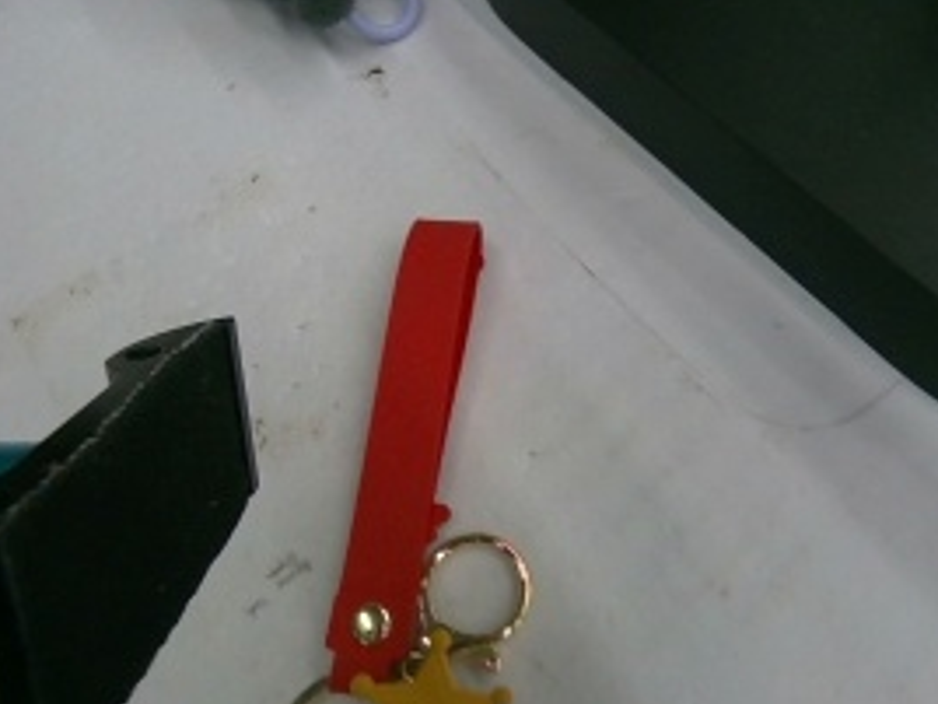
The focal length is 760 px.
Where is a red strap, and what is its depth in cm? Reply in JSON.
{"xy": [400, 516], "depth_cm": 16.0}
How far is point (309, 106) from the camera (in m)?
0.225
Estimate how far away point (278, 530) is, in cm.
16.7
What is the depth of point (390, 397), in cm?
17.0
